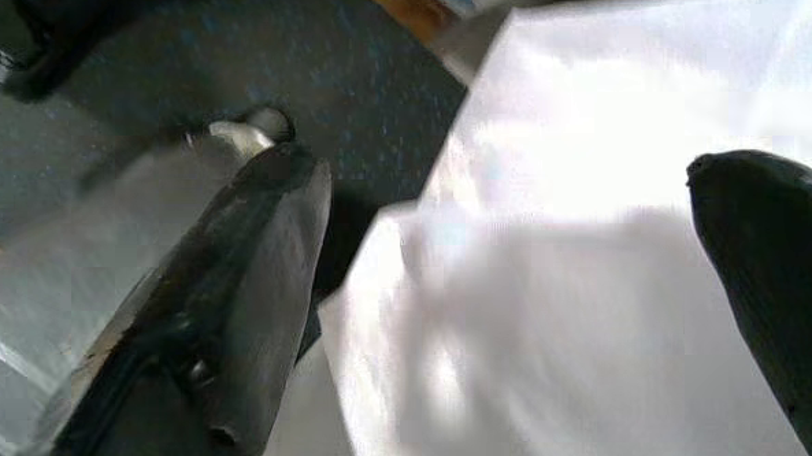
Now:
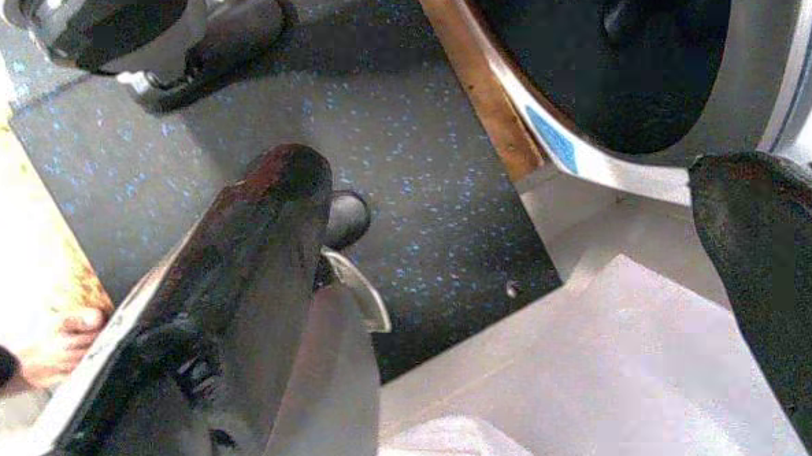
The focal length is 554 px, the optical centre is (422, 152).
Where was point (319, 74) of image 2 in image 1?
[184, 0]
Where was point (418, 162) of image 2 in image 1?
[318, 51]
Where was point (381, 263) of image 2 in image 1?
hidden
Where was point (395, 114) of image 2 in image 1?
[276, 13]
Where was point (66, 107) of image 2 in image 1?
out of view
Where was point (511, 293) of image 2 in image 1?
hidden
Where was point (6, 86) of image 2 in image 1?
out of view
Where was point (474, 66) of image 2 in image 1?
out of view
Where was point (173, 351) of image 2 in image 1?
on the gripper
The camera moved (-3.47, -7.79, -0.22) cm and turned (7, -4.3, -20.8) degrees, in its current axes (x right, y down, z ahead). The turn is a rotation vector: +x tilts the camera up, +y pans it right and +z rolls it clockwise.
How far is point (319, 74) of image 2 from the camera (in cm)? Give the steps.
Same point in image 1: (184, 0)
Lens distortion: small
Without the rotation = (184, 0) rotated by (-7, 4.3, 20.8) degrees = (291, 10)
Shift in y = 10 - 74 = -64 px
Pixels from centre = 10 - 152 = -142 px
Depth = (focal length × move down - pixels from centre × move ahead) / shift = (554 × (-7.79) - (-142) × (-0.22)) / (-64) = (-4315.66 - 31.24) / (-64) = -4346.9 / (-64) = 67.9 cm
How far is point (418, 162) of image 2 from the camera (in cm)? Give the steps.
Same point in image 1: (318, 51)
Lens distortion: small
Without the rotation = (318, 51) rotated by (-7, 4.3, 20.8) degrees = (391, 97)
Shift in y = 97 - 162 = -65 px
Pixels from centre = 97 - 152 = -55 px
Depth = (focal length × move down - pixels from centre × move ahead) / shift = (554 × (-7.79) - (-55) × (-0.22)) / (-65) = (-4315.66 - 12.1) / (-65) = -4327.76 / (-65) = 66.6 cm
